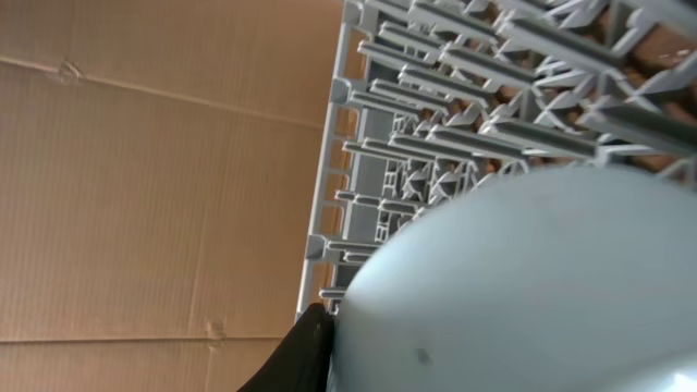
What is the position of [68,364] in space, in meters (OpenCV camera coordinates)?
(-0.414, 0.246, 0.512)

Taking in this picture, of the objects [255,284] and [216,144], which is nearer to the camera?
[216,144]

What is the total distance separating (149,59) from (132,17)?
0.058 meters

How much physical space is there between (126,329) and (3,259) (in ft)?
0.602

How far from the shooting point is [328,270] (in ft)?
1.412

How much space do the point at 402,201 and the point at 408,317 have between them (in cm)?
30.6

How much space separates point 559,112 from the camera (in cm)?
22.8

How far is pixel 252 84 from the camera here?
56.6 centimetres

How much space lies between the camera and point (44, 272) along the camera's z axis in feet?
1.607

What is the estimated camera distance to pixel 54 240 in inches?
19.30

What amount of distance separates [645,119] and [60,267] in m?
0.651

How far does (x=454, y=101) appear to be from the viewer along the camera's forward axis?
355 mm

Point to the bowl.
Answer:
(523, 284)

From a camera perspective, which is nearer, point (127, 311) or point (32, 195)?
point (32, 195)

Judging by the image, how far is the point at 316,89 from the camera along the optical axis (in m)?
0.606

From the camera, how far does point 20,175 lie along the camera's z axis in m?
0.469

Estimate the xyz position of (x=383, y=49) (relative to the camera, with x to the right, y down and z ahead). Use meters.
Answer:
(0.035, -0.158, 0.378)

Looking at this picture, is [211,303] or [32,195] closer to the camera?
[32,195]
